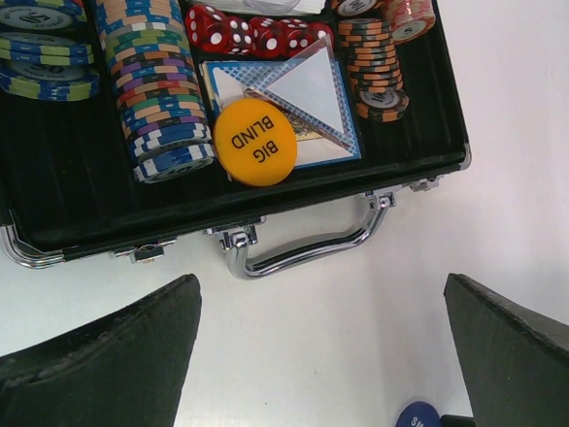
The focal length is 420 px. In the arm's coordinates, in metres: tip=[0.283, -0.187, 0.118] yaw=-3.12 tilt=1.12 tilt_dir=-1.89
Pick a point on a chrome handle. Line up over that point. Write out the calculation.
Chrome handle: at (249, 269)
Where the gripper would land: (215, 286)
Error right in the image ≈ 0.019 m
Error up in the image ≈ 0.011 m
Image right, in the arm's axes = (cos(yaw), sin(yaw)) = (cos(-3.12), sin(-3.12)) = (-1.000, -0.022)
Image up, in the arm's axes = (-sin(yaw), cos(yaw)) = (0.022, -1.000)
Move = error right × image right + error up × image up = 0.019 × (-1.000, -0.022) + 0.011 × (0.022, -1.000) = (-0.019, -0.011) m
Goal = tip + move = (0.283, -0.187) + (-0.019, -0.011) = (0.264, -0.198) m
Length of the move = √((-0.019)² + (-0.011)²) = 0.022 m
Lined up to begin with (within 0.02 m)? 0.022 ≥ 0.02, so no
